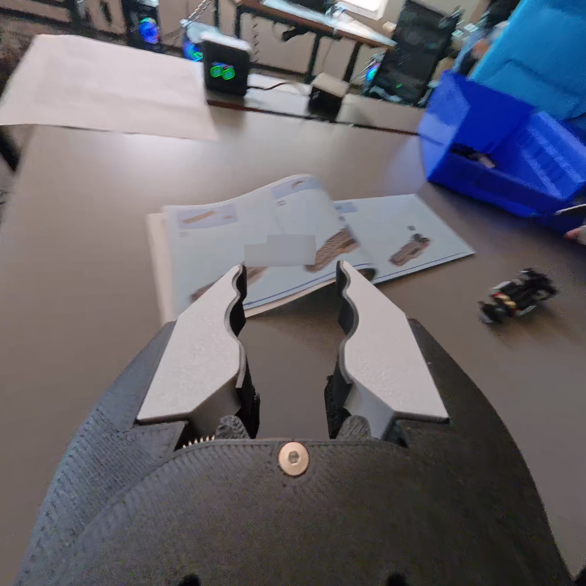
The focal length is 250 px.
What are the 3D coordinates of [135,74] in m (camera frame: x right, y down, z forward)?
(-0.238, -0.331, 0.373)

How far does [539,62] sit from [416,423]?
875 mm

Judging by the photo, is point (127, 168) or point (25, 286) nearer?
point (25, 286)

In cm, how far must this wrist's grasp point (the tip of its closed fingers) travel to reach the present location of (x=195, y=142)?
26.5

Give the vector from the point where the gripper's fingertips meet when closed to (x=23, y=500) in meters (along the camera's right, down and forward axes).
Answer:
(-0.122, 0.109, -0.042)

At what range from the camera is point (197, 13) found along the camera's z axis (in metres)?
2.29

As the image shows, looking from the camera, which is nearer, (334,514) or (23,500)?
(334,514)

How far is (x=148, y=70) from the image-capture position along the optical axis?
0.39m

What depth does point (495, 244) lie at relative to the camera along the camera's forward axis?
1.174 feet

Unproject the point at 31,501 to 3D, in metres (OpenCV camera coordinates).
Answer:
(-0.118, 0.094, 0.111)

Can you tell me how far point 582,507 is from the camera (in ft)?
0.57

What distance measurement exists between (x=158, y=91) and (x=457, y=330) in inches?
19.79

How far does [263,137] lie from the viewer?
1.191 feet

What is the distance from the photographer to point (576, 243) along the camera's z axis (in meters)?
0.43

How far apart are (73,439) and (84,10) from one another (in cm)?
326.9

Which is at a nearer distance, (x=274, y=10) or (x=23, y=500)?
(x=23, y=500)

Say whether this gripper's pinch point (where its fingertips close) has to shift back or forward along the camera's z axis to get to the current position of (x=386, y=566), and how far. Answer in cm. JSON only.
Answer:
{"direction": "back", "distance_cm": 11.4}

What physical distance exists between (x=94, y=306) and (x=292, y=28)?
287.1 cm

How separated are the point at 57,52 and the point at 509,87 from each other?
89.5 cm

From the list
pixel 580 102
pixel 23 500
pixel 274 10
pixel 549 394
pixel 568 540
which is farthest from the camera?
pixel 274 10

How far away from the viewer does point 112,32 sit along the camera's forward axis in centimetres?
230.2

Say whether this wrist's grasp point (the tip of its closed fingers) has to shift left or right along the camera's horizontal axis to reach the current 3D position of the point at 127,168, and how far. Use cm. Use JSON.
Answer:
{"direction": "left", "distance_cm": 17.0}

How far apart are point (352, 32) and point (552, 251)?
7.271 ft

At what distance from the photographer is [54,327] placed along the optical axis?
6.04 inches

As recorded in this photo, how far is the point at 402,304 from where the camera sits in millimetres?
242

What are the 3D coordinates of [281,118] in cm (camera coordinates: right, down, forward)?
(-1.9, -29.7, 41.9)

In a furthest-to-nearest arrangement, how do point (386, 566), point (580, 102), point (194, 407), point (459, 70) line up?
point (459, 70) > point (580, 102) > point (194, 407) > point (386, 566)
